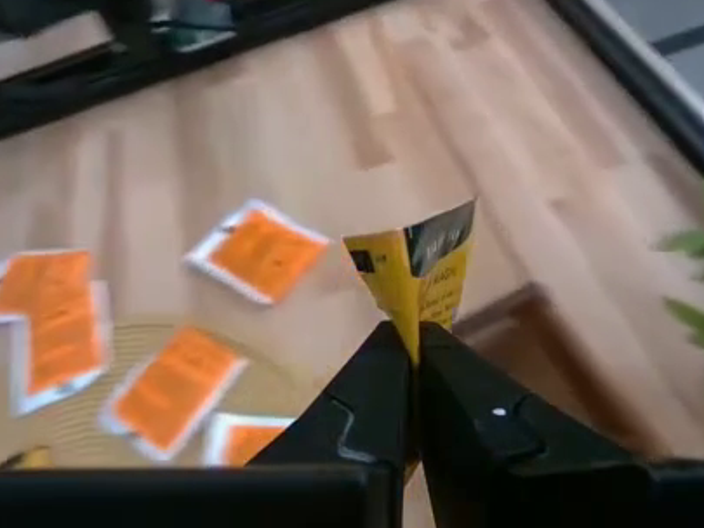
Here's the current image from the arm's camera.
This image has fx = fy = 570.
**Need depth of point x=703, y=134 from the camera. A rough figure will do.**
Point x=703, y=134 sits about 37 centimetres away.

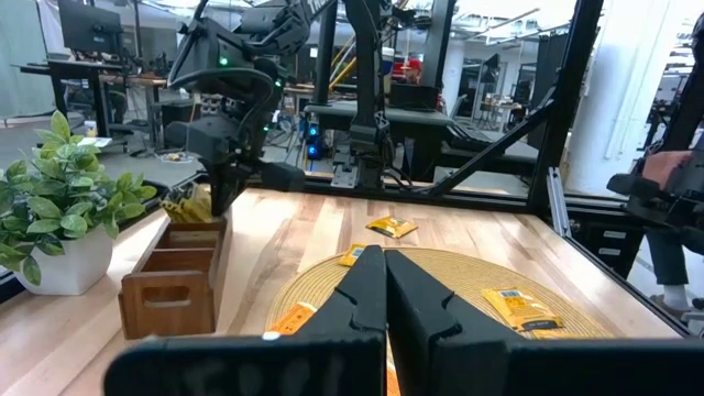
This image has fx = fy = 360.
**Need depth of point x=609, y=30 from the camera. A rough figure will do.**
Point x=609, y=30 sits about 308 centimetres away.

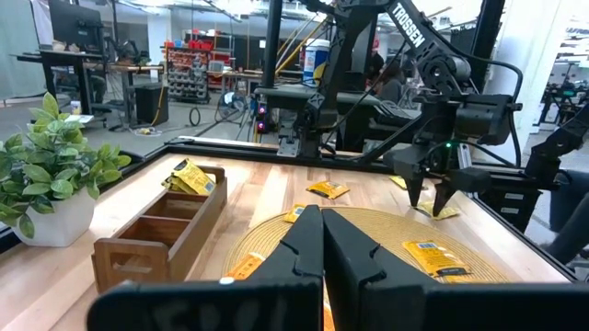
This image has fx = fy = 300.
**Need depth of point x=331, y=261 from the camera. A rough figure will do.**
Point x=331, y=261 sits about 8 centimetres away.

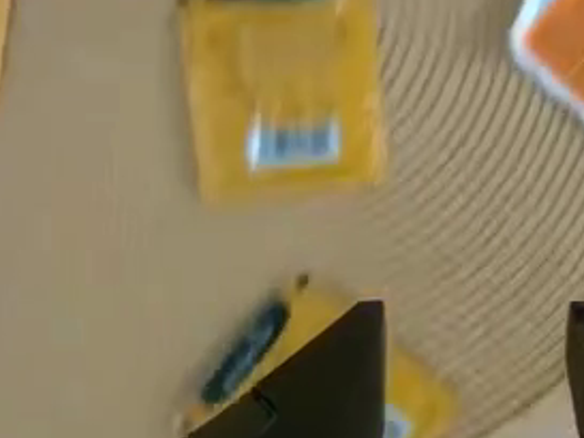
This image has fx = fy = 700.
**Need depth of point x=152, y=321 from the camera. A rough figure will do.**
Point x=152, y=321 sits about 25 centimetres away.

